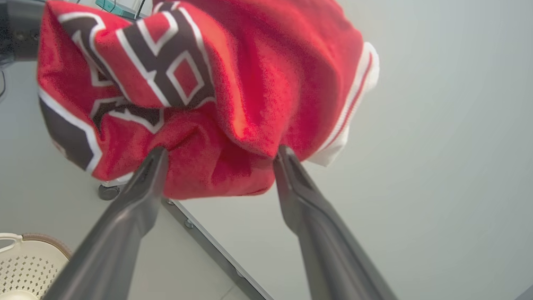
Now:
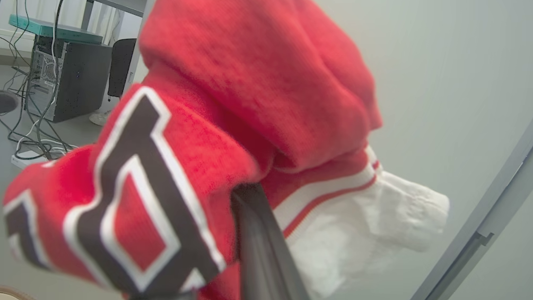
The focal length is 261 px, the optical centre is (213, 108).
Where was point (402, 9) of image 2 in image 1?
[503, 61]
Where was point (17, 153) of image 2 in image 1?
hidden
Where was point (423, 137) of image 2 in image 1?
[498, 204]
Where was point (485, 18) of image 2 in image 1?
out of view
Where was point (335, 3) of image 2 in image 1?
[427, 41]
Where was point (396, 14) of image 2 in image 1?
[495, 65]
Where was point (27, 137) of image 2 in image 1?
hidden
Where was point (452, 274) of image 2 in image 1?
out of view
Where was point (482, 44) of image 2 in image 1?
out of view
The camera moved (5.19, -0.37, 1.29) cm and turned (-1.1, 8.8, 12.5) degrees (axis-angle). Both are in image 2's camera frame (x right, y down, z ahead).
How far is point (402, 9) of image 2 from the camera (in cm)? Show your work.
Same point in image 1: (503, 61)
Lens distortion: too large to triangulate
Estimated depth ≈ 55.4 cm
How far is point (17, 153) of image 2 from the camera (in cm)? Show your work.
Same point in image 1: hidden, so can't triangulate
Estimated depth ≈ 100.4 cm
